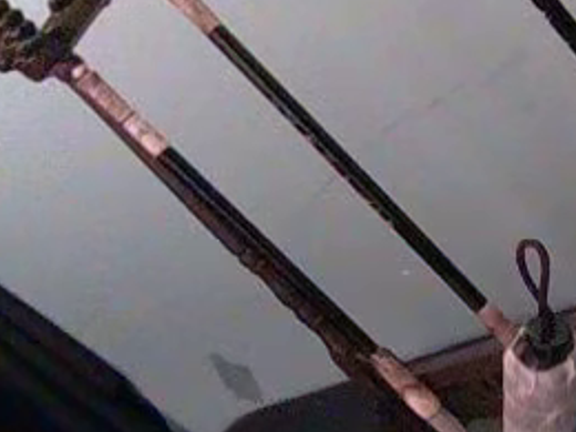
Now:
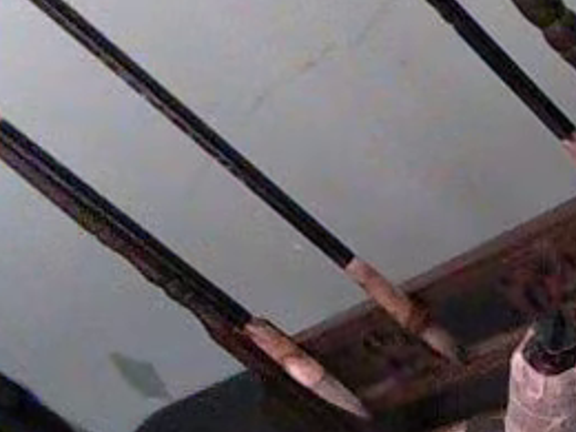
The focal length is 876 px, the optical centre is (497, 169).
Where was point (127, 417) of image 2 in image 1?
[219, 415]
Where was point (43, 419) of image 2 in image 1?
[143, 410]
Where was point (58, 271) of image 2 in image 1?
[175, 273]
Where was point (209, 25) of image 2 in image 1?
[346, 58]
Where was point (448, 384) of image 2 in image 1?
hidden
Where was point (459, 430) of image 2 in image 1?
out of view
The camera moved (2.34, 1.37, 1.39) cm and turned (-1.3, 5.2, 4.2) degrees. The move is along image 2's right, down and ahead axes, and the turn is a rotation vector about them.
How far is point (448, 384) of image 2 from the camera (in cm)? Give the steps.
In image 1: hidden, so can't triangulate
Depth ≈ 40.1 cm
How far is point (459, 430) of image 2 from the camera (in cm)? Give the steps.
In image 1: out of view, so can't triangulate
Depth ≈ 46.5 cm
